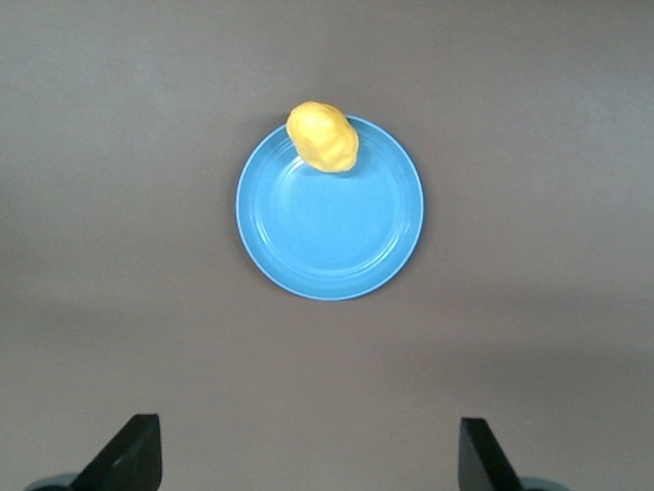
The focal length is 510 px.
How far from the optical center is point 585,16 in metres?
0.519

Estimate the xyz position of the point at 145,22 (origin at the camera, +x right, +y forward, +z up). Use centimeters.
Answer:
(-19.3, 54.5, 23.7)

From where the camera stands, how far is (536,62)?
528 mm

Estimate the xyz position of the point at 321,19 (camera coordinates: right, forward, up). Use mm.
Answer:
(-6, 534, 239)

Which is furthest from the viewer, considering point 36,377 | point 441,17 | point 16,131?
point 36,377

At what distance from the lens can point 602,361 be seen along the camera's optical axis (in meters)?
0.565

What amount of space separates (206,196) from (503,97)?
339 mm

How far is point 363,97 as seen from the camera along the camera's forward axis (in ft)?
1.782

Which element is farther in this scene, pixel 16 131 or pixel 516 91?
pixel 16 131

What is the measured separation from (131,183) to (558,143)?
0.469 metres

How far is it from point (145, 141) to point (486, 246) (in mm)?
392

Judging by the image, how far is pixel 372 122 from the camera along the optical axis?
546mm

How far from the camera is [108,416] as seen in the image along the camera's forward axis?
0.609m

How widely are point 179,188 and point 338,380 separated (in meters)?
0.281

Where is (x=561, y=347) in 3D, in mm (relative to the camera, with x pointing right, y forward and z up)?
(267, 566, -116)

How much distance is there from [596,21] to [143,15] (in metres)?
0.479

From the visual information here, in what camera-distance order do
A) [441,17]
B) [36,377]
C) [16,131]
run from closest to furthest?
[441,17] < [16,131] < [36,377]

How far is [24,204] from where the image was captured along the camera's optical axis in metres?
0.579

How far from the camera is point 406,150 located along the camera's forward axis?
0.548 m

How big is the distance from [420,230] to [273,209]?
0.163 meters

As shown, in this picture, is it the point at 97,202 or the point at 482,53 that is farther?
the point at 97,202

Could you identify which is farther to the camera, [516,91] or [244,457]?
[244,457]

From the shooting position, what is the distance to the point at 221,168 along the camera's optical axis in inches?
22.12
